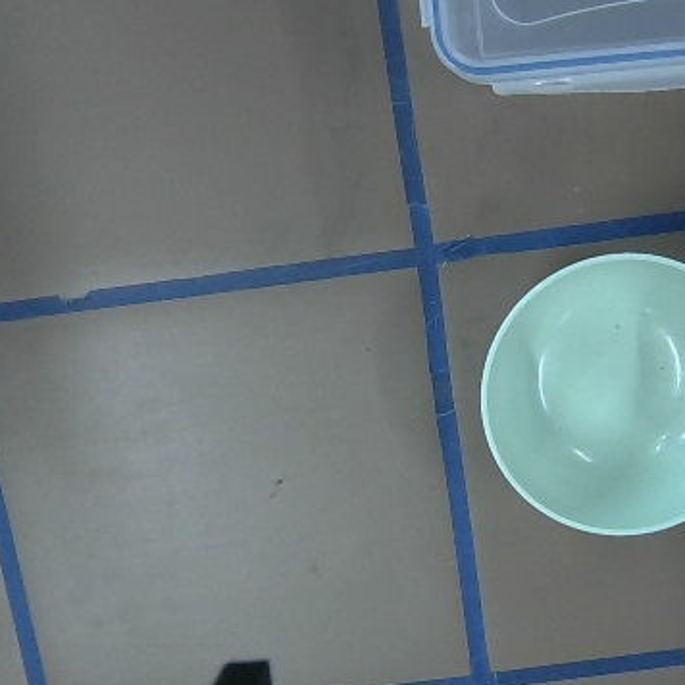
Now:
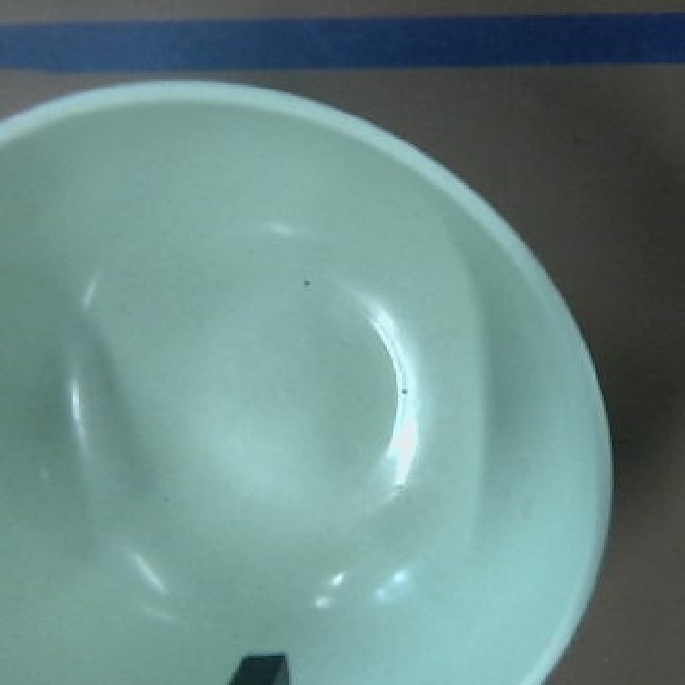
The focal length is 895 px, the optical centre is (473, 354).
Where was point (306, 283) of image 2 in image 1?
[623, 325]
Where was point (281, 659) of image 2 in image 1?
on the gripper
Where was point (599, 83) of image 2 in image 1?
out of view
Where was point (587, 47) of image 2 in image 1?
out of view
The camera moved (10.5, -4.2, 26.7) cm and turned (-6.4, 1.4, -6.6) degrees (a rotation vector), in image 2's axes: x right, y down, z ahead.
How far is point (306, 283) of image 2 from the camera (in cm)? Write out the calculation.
Same point in image 1: (623, 325)
Lens distortion: small
Corrected for the turn = (623, 325) rotated by (6.4, -1.4, 6.6) degrees = (610, 241)
Shift in x = 610 - 306 = 304 px
Pixels from centre = 610 - 473 = 137 px
Depth = (focal length * move right - pixels from centre * move ahead) / shift = (895 * 10.5 - 137 * 26.7) / 304 = (9397.5 - 3657.9) / 304 = 5739.6 / 304 = 18.9 cm
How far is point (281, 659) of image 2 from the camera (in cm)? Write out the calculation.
Same point in image 1: it moves with the camera, so can't triangulate
Depth by eye: about 14.4 cm
